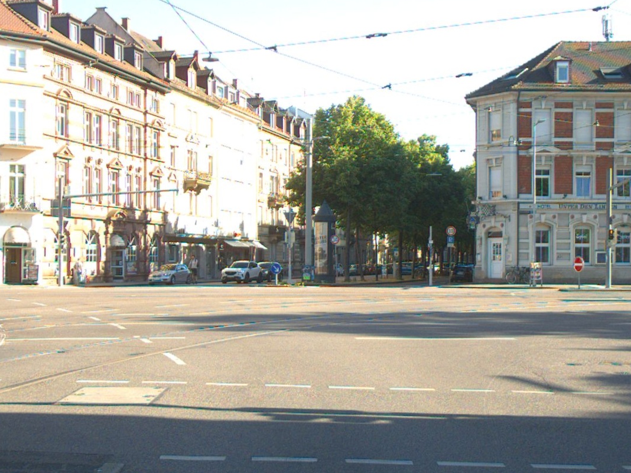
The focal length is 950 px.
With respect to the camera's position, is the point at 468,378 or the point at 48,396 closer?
the point at 48,396

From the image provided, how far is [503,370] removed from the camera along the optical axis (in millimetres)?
12480

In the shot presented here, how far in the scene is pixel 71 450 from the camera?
279 inches

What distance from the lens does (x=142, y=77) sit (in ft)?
235

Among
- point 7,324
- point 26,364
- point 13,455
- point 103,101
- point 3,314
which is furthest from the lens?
point 103,101

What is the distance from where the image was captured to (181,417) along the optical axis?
850 cm

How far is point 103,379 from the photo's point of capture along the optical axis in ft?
35.7

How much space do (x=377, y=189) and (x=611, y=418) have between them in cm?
5984

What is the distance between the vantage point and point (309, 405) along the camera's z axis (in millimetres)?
9328

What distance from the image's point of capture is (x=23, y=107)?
2311 inches

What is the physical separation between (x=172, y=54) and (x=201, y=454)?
73.3 metres

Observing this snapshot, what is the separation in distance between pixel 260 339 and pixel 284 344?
1.07m

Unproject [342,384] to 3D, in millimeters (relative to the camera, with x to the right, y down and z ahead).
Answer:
(314, 1625, 10981)

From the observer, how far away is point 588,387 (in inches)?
441

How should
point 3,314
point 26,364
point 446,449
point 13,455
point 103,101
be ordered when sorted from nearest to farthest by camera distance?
point 13,455, point 446,449, point 26,364, point 3,314, point 103,101

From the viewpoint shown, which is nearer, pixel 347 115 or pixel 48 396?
pixel 48 396

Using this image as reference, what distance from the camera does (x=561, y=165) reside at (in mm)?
57979

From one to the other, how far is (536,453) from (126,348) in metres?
8.48

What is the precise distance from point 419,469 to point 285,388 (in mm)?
3763

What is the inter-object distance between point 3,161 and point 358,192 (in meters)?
24.6

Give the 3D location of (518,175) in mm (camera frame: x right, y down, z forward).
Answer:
(12313, -3521, 57877)

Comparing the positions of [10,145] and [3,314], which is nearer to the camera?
[3,314]

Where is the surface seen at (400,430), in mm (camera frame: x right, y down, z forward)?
(731, 1588, 8172)
